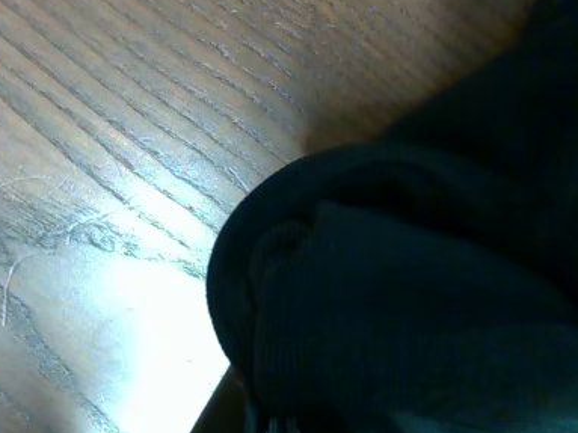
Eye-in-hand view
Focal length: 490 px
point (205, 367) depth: 16 centimeters.
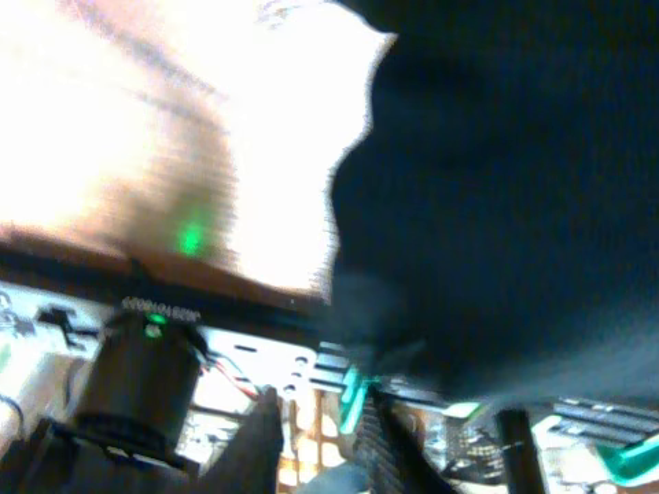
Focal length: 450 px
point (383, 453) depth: 8 centimeters.
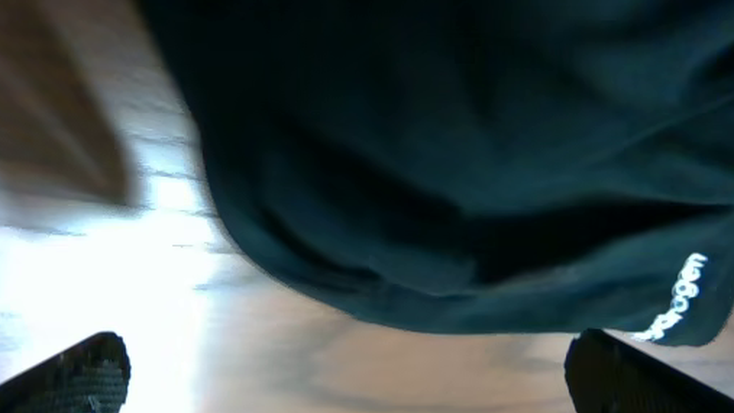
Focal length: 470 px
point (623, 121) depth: 16 centimeters.
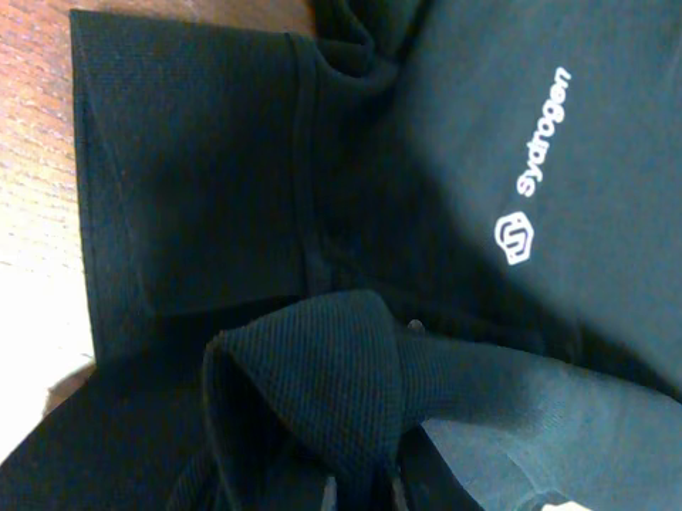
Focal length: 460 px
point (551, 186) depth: 22 centimeters.
